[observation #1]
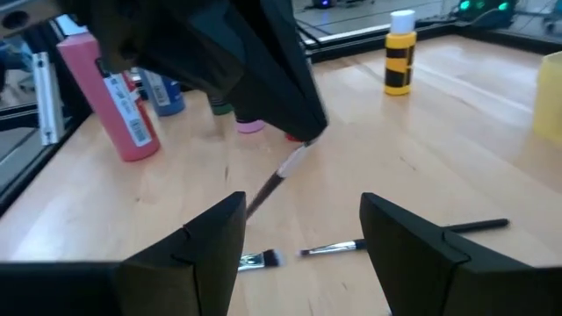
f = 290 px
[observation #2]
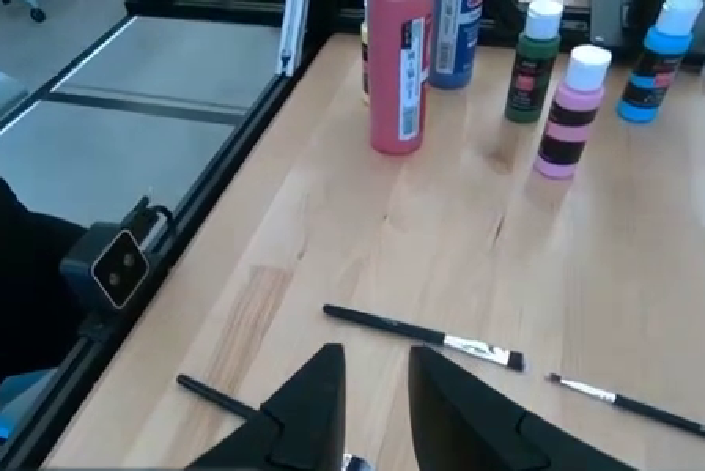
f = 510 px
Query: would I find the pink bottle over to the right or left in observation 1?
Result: left
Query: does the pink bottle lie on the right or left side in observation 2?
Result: right
